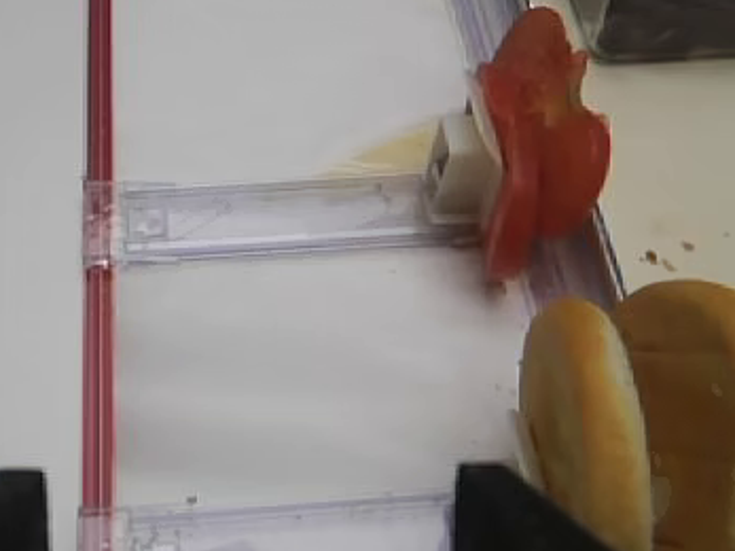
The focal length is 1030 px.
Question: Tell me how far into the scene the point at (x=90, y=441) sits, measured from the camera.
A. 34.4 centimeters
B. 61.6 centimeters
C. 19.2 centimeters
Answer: A

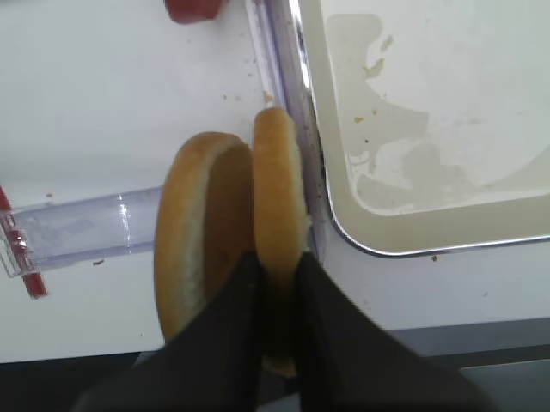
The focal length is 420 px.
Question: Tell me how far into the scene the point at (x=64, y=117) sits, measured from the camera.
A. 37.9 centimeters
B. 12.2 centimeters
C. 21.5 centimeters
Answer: C

